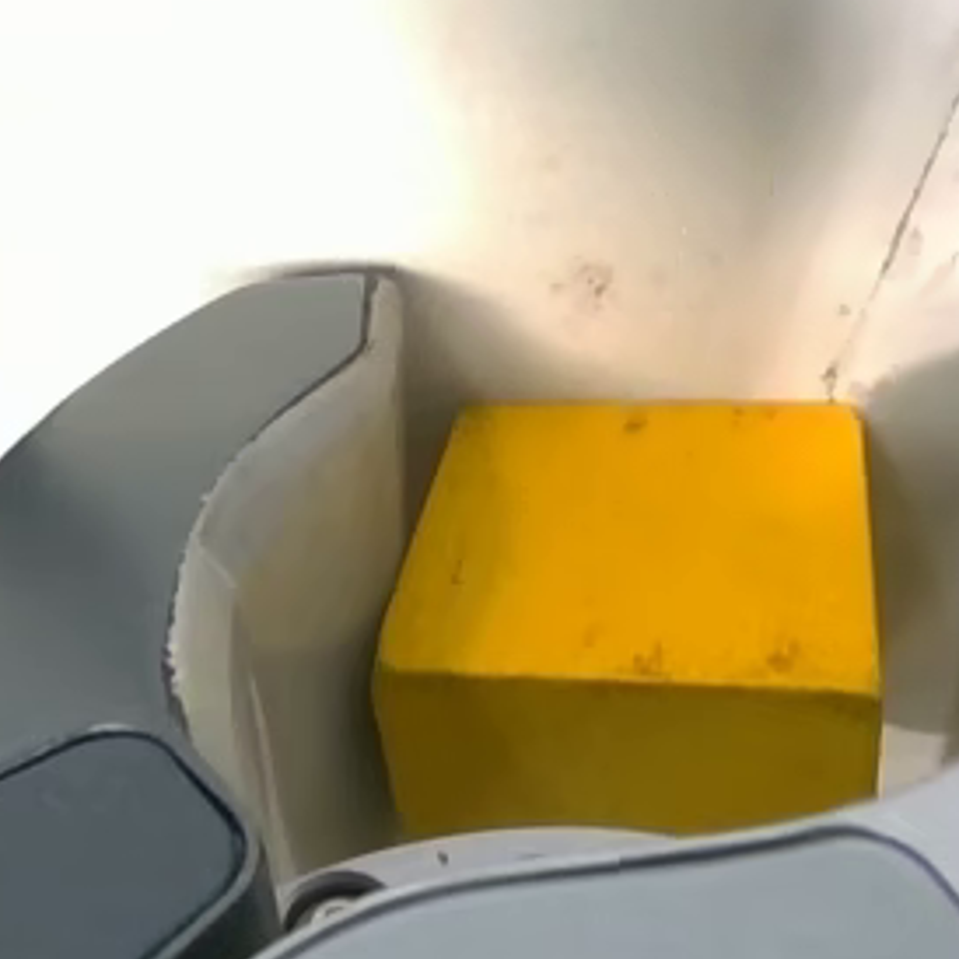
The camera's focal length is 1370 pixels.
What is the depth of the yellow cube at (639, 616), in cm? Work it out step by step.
True size ≈ 4.0 cm
Endpoints: (384, 623), (878, 611)
Size in pixels = √((878 − 384)² + (623 − 611)²) = 494 px
Distance = focal length × true size / size in pixels = 1370 × 4.0 / 494 = 11.1 cm
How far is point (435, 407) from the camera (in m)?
0.14
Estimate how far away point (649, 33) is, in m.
0.12
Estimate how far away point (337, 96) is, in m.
0.13
